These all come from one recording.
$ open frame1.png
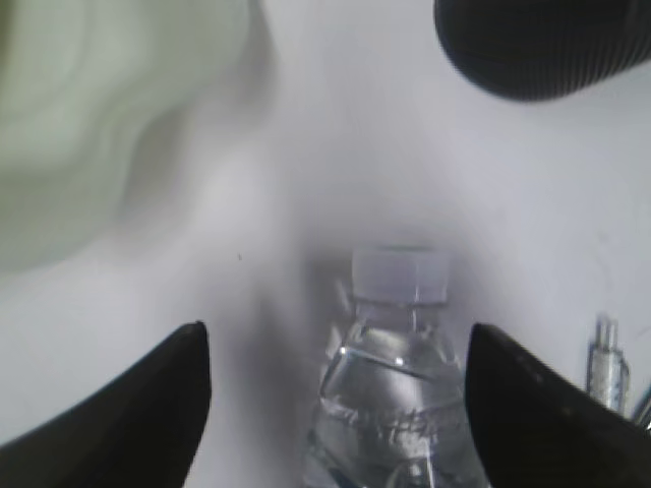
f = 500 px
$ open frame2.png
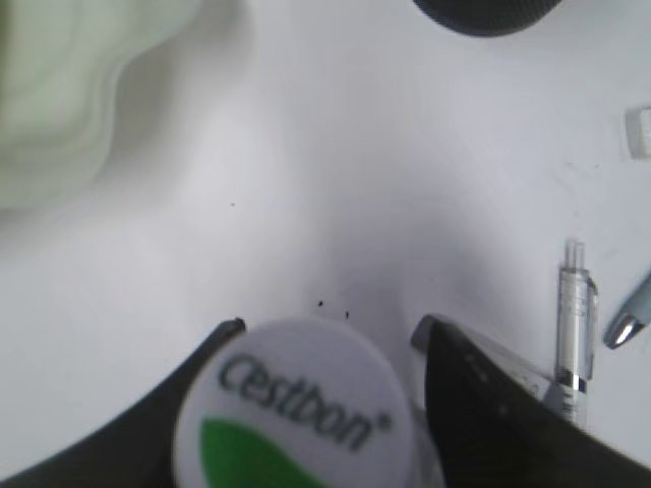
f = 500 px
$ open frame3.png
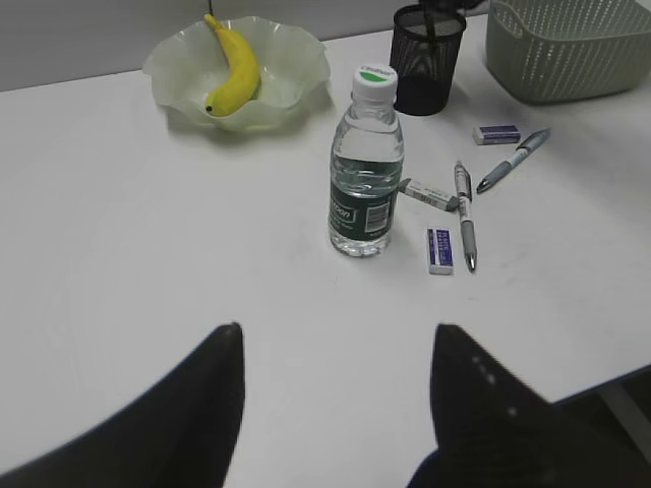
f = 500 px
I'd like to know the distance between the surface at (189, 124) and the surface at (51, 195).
About 6.5 inches, straight-line.
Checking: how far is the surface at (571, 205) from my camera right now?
I'd say 19.7 inches.
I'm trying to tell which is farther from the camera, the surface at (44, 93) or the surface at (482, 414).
The surface at (44, 93) is more distant.
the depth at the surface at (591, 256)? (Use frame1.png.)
It's roughly 8.4 inches from the lens.
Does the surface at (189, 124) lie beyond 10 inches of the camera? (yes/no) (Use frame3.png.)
Yes
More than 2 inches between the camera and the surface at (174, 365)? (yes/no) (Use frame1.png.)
Yes
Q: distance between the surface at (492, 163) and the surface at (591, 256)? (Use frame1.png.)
The distance is about 2.3 inches.
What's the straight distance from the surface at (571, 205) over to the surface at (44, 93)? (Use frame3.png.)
approx 24.4 inches
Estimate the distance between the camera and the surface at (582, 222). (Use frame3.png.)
19.1 inches.
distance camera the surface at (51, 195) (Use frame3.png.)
Maybe 19.7 inches.
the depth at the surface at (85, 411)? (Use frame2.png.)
The depth is 8.4 inches.
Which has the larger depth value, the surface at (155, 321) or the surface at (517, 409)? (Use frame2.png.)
Farther: the surface at (155, 321)
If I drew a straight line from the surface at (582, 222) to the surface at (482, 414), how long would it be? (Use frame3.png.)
It comes to 18.0 inches.
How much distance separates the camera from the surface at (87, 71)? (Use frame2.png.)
I'd say 8.2 inches.
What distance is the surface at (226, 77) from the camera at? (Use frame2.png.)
About 8.3 inches.
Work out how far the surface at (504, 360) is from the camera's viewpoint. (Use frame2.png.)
The depth is 8.3 inches.
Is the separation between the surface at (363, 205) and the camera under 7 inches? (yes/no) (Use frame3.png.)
No
